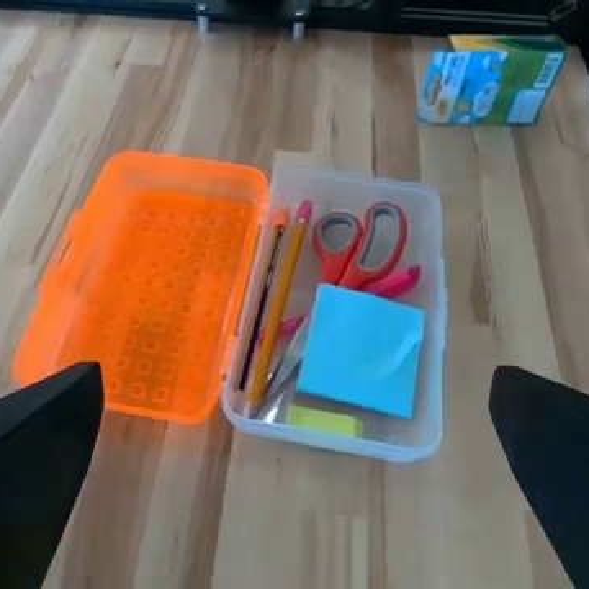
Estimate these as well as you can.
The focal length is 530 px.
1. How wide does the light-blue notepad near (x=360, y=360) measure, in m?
0.076 m
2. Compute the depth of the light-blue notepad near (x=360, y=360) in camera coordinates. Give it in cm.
35.5 cm
